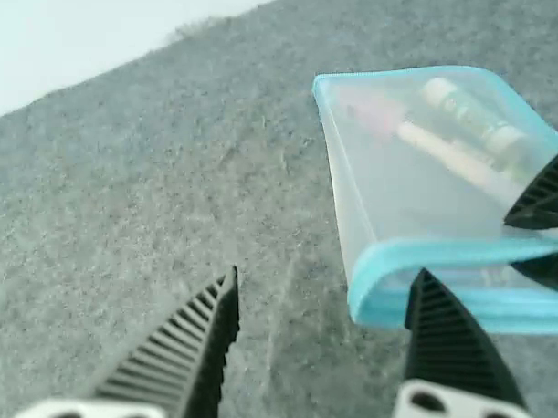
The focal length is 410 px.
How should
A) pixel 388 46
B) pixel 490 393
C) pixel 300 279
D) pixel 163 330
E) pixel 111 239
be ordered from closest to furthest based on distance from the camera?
pixel 490 393, pixel 163 330, pixel 300 279, pixel 111 239, pixel 388 46

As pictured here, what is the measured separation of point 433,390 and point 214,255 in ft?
0.600

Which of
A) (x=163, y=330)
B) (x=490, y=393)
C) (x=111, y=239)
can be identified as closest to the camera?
(x=490, y=393)

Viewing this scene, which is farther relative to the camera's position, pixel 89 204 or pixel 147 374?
pixel 89 204

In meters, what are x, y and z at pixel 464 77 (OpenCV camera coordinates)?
(0.125, -0.089, 0.279)

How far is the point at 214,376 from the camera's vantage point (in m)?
0.098

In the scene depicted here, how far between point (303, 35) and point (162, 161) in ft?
0.556

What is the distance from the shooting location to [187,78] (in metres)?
0.364

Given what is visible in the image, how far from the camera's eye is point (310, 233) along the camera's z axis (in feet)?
0.795

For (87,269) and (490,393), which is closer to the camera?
(490,393)

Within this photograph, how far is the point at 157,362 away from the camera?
87 millimetres

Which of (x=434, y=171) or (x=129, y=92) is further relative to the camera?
(x=129, y=92)

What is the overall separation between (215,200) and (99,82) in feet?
0.678

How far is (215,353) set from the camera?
99 millimetres

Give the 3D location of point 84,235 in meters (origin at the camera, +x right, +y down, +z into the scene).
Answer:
(-0.132, 0.018, 0.280)

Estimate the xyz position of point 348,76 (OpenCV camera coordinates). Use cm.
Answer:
(5.0, -9.6, 29.9)

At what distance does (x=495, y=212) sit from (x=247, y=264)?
13.5 centimetres

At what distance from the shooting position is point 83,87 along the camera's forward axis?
0.390 meters

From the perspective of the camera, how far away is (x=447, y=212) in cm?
21.3

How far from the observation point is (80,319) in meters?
0.244

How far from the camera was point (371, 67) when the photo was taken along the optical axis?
31.7 centimetres

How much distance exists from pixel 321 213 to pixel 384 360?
0.295 ft

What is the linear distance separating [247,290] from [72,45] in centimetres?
29.8
